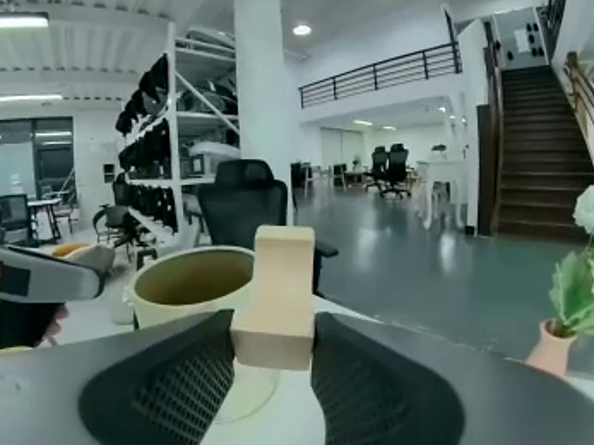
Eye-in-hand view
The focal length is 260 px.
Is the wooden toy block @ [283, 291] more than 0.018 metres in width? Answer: yes
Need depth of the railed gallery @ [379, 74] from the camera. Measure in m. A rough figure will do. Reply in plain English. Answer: I'd estimate 5.8 metres.
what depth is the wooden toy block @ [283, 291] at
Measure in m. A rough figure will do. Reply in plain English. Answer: Its depth is about 0.1 metres.
